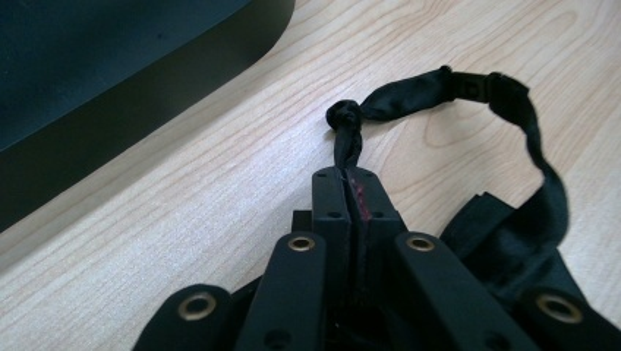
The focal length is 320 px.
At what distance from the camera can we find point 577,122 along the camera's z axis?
0.455 feet

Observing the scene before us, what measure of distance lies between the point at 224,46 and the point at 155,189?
0.063 m

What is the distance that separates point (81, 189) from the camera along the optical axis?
119 mm

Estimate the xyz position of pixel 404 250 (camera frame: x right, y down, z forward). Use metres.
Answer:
(0.020, 0.016, 0.069)

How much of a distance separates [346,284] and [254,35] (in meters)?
0.109

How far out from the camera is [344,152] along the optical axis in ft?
0.360

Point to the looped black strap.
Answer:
(469,94)

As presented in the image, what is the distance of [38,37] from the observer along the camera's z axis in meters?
0.150

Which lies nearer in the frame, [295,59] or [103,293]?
[103,293]

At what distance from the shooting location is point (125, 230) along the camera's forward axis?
113mm

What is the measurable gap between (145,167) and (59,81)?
0.062 meters

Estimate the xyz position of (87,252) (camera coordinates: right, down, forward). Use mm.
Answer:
(-78, 27, 109)

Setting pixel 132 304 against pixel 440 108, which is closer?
pixel 132 304

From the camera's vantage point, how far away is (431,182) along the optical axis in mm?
126

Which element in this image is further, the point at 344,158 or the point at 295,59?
the point at 295,59

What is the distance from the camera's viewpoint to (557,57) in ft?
0.512

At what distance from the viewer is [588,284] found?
10.5 cm
